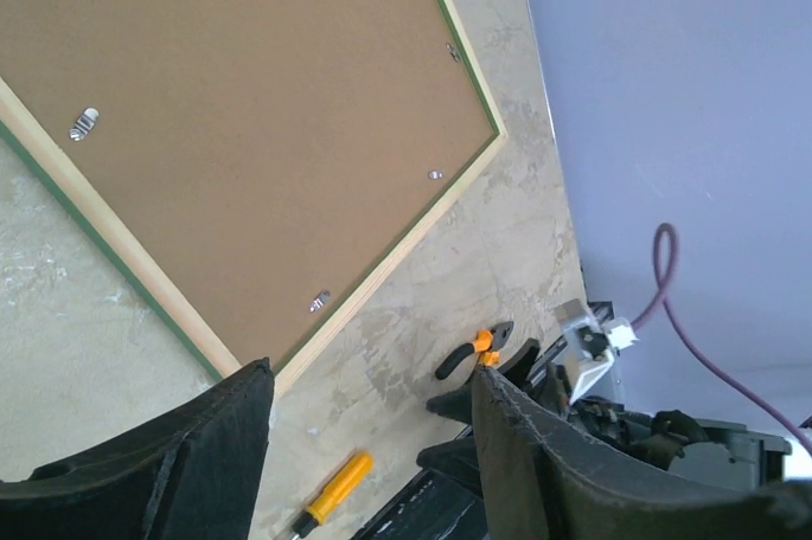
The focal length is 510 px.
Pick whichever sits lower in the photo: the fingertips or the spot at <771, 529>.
the spot at <771, 529>
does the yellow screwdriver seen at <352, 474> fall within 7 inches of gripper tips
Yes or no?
no
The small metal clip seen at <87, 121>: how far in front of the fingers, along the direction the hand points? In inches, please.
7.9 inches
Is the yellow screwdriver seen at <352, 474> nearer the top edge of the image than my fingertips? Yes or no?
no
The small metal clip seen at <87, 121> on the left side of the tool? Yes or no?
yes
